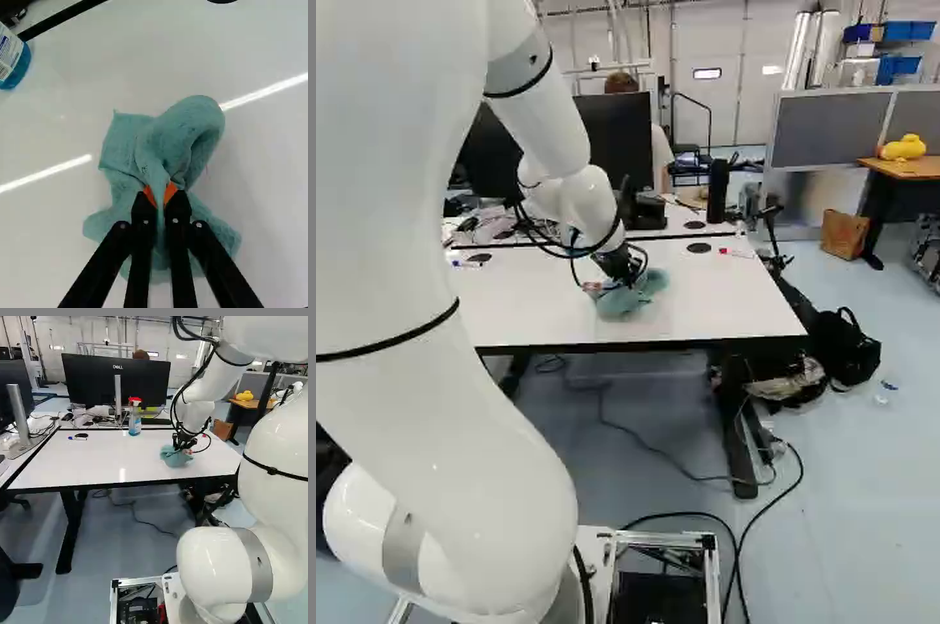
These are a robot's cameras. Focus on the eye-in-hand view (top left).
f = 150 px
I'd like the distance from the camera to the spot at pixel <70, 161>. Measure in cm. Depth: 26.0 centimeters.
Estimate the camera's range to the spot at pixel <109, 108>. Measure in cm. 27.0 centimeters.
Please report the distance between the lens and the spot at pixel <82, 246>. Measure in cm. The depth is 22.4 centimeters.
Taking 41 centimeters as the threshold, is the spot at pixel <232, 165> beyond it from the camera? no
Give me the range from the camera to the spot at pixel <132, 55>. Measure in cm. Close to 28.7 centimeters.
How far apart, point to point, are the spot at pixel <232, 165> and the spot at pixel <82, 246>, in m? About 0.248 meters, straight-line.
